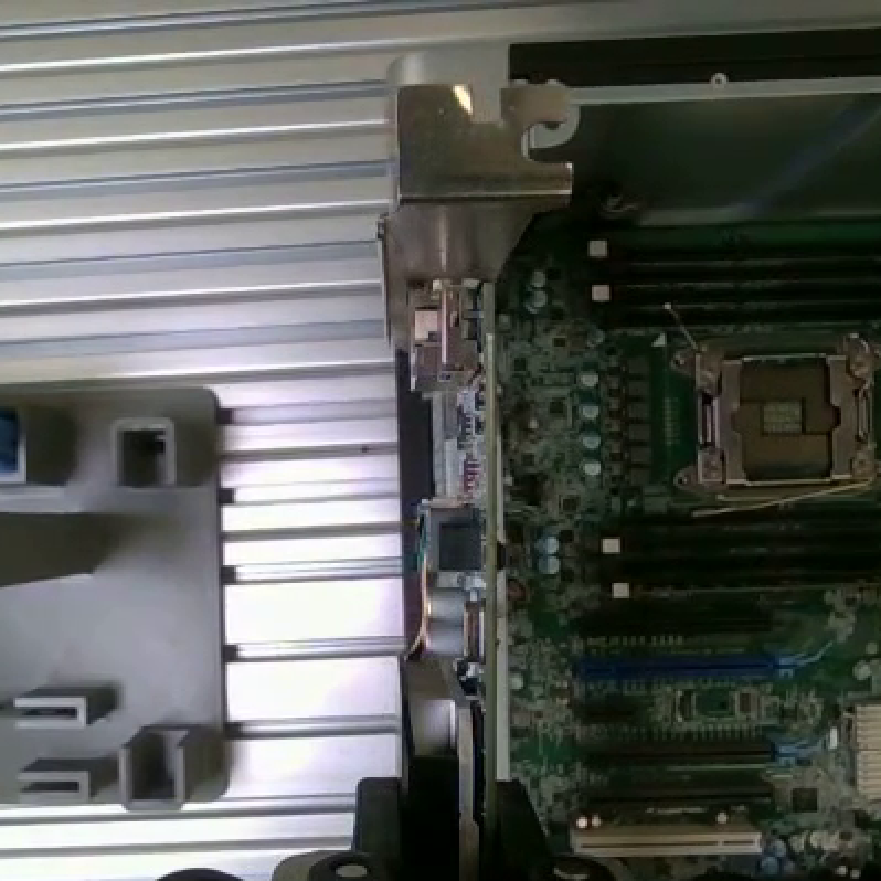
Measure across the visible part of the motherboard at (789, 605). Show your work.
Real size ≈ 30.4 cm
Edges: (789, 224), (789, 873)
Size in the image = 873 − 224 = 649 px
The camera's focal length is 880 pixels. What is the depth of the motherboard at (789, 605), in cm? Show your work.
Distance = focal length × real size ÷ size in the image = 880 × 30.4 ÷ 649 = 41.2 cm
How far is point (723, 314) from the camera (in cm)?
40.6
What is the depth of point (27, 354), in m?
0.439
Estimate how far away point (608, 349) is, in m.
0.407
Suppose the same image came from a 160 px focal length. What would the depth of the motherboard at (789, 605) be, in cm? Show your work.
Distance = focal length × real size ÷ size in the image = 160 × 30.4 ÷ 649 = 7.5 cm
